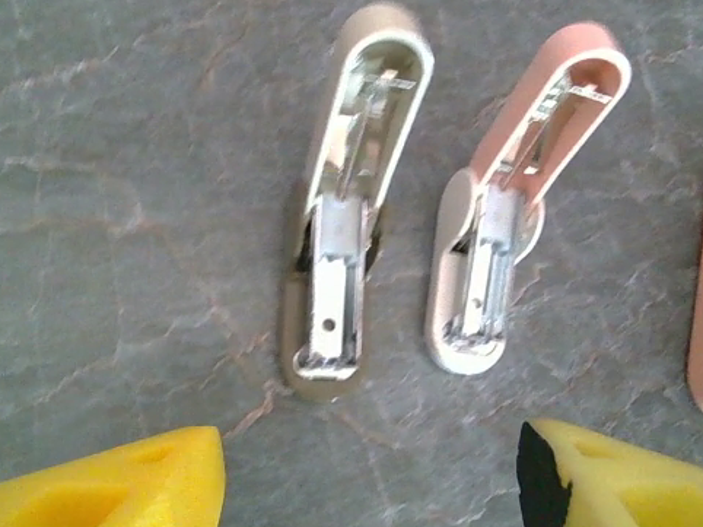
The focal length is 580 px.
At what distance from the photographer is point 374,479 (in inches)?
7.17

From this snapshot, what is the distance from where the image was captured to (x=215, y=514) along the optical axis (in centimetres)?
9.4

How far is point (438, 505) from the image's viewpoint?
7.33 inches

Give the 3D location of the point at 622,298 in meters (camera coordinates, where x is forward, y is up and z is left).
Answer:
(0.220, -0.014, -0.105)

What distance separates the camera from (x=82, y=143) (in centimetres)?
17.6

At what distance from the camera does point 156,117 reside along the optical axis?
183 mm

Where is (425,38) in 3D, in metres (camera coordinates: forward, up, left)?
(0.216, 0.086, -0.028)

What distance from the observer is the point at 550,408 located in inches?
8.00

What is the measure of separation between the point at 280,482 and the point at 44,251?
97 millimetres

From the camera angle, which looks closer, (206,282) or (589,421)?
(206,282)

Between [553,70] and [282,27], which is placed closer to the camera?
[553,70]

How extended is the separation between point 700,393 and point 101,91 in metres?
0.237

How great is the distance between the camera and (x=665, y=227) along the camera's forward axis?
0.232 m

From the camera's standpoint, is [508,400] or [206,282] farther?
[508,400]

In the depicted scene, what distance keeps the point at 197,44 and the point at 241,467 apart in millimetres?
137

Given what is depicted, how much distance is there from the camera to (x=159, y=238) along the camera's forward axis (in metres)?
0.177

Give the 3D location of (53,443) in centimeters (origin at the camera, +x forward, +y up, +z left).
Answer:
(16.0, -4.9, 8.2)

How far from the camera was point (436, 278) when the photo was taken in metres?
0.193

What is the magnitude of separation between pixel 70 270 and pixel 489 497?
0.150 metres

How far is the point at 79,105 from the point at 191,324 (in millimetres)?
77

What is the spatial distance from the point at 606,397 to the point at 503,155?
0.328 ft

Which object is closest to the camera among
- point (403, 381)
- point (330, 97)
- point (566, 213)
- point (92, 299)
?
point (330, 97)

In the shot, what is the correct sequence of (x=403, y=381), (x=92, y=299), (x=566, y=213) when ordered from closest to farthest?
1. (x=92, y=299)
2. (x=403, y=381)
3. (x=566, y=213)
